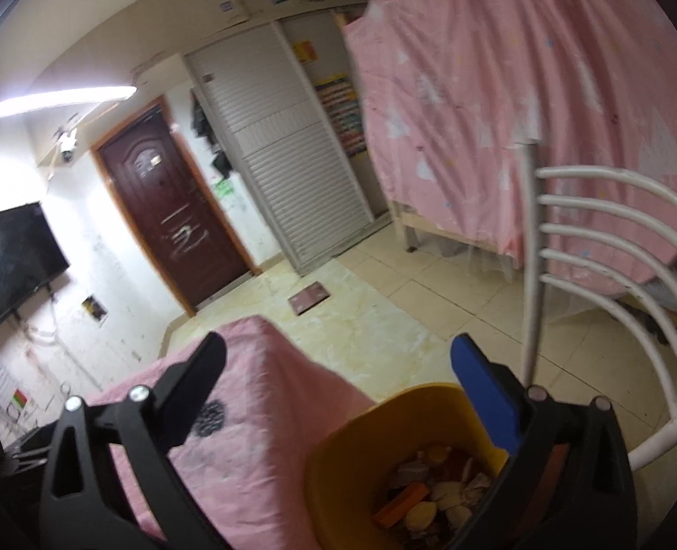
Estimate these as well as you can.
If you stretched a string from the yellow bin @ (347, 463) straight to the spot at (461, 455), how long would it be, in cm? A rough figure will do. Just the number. 19
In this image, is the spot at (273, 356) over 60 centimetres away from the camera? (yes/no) no
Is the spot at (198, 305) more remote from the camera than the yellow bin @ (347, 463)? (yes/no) yes
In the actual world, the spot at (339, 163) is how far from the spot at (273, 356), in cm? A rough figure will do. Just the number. 197
